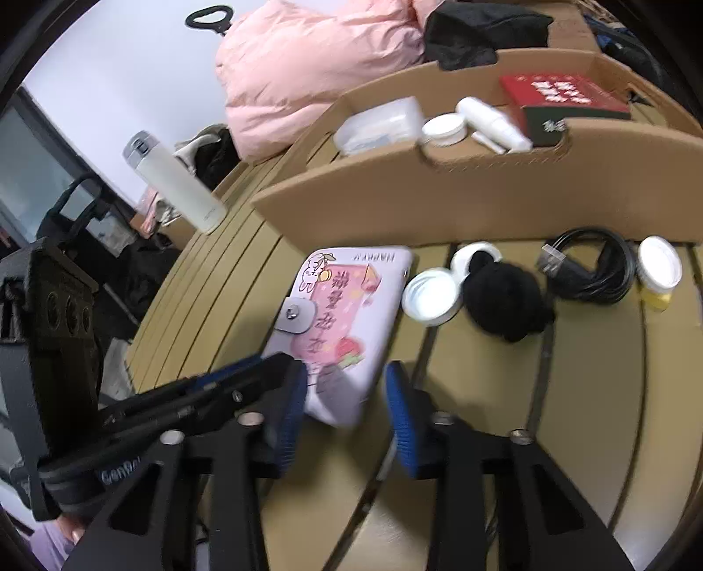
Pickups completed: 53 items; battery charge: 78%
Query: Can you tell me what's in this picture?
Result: A black two-jawed gripper reaches toward a pink and white decorated case on a slatted table, with small white lids, a fuzzy black ball, a coiled cable, a tumbler and an open cardboard box around it.
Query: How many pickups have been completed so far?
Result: 53 items
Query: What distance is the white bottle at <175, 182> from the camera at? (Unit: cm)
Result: Around 33.5 cm.
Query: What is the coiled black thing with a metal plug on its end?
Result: It is a black cable with a USB connector, wound into a loop.
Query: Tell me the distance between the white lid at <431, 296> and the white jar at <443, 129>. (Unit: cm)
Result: Around 16.5 cm.
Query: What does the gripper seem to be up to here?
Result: It seems to be reaching for the pink and white case on the table, perhaps to pick it up.
